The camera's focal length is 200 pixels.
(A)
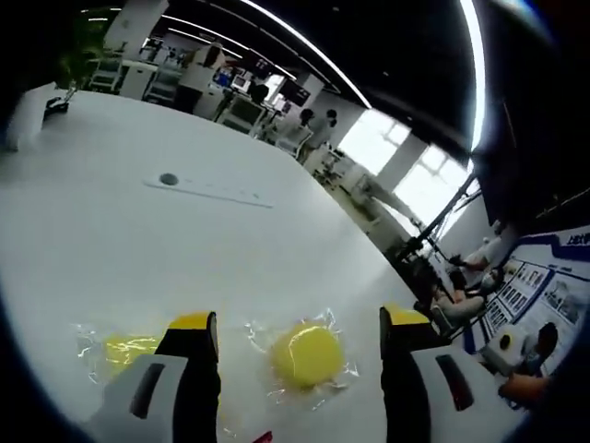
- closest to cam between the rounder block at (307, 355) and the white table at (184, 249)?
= rounder block
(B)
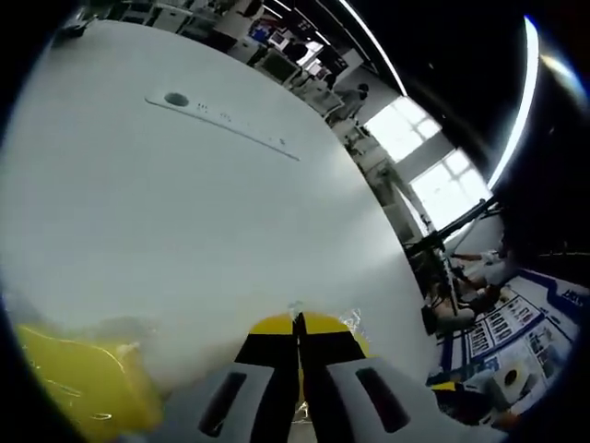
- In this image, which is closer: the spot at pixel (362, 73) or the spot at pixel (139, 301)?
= spot at pixel (139, 301)
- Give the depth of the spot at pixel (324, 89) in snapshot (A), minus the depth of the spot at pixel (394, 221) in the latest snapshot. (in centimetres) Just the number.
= 325.1
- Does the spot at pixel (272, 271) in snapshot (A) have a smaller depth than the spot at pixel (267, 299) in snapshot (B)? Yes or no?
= No.
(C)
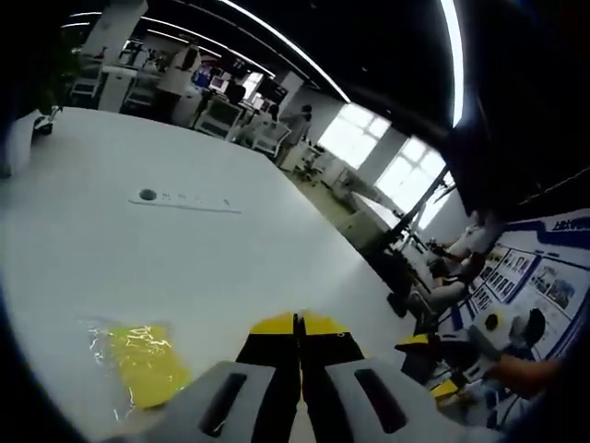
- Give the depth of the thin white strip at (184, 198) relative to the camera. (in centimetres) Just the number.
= 39.6
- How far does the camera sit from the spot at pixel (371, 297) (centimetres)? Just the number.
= 53.5
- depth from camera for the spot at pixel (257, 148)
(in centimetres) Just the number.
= 285.4
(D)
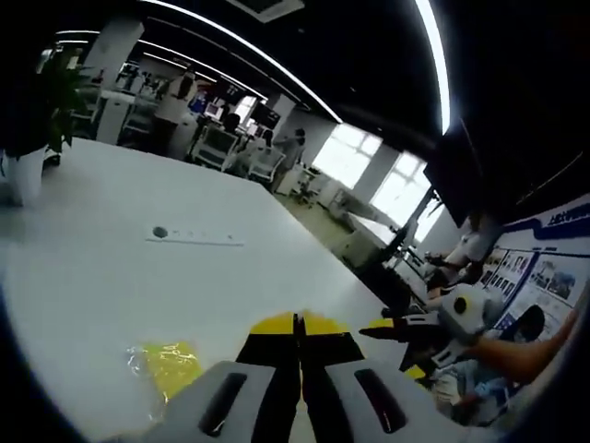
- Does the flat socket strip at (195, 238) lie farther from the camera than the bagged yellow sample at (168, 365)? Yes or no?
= Yes.
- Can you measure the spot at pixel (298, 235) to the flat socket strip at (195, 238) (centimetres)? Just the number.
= 47.3
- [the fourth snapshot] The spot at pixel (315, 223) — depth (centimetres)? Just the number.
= 392.8
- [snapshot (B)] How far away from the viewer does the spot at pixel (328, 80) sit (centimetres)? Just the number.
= 248.0
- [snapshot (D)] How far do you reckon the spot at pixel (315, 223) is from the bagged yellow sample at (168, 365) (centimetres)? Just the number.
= 381.6
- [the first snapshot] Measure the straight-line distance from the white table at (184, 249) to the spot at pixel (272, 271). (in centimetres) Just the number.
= 14.0
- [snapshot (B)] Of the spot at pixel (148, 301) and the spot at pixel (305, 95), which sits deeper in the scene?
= spot at pixel (305, 95)
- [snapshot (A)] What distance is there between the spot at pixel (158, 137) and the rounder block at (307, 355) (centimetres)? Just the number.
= 57.8
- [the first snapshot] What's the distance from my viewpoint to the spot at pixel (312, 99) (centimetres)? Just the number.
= 578.7
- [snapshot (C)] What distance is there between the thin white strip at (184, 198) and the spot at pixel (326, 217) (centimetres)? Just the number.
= 312.5
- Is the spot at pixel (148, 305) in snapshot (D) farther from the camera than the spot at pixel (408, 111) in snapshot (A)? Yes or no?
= No.
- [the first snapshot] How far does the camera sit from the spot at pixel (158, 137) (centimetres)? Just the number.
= 38.8
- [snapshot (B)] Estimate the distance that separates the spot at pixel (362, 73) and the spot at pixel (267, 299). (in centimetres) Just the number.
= 718.0
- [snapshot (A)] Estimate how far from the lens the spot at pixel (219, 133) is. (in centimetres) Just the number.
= 69.0
